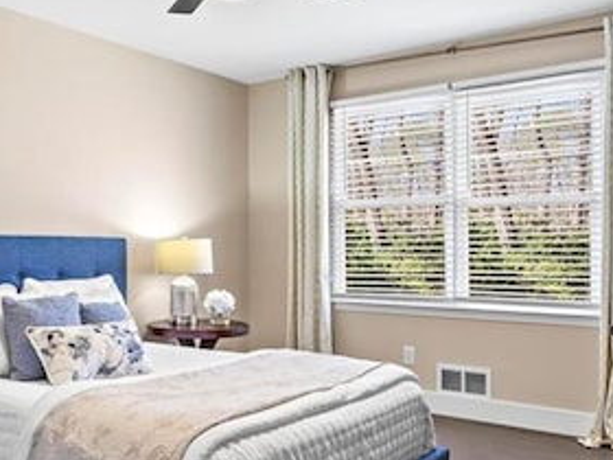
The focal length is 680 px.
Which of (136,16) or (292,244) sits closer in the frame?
(136,16)

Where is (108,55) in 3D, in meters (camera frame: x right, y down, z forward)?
(-1.35, -1.17, 4.51)

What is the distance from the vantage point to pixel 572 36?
458 cm

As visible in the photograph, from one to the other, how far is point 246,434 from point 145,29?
305 centimetres

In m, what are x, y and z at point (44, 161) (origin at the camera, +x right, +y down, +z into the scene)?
(-1.62, -0.43, 4.04)

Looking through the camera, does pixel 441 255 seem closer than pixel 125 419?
No

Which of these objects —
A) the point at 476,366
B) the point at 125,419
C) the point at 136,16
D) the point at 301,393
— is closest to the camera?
the point at 125,419

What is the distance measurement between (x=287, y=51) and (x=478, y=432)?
2.88 metres

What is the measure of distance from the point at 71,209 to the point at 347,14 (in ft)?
6.82

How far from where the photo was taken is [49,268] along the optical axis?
153 inches

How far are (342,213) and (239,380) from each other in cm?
276

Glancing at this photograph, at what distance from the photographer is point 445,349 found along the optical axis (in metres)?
4.95

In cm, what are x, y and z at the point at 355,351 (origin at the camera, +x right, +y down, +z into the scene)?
(35, 94, 528)

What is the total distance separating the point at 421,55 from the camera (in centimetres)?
508

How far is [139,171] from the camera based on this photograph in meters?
4.74

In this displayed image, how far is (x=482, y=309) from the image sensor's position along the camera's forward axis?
4829mm

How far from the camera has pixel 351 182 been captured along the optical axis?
5.41m

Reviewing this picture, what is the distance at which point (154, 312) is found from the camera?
191 inches

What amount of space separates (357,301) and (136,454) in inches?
135

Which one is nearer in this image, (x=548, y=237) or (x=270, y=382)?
(x=270, y=382)

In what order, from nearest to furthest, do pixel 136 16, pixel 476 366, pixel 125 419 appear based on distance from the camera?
pixel 125 419 → pixel 136 16 → pixel 476 366

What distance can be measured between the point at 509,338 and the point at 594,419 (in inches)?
27.1

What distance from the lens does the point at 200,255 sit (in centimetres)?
462
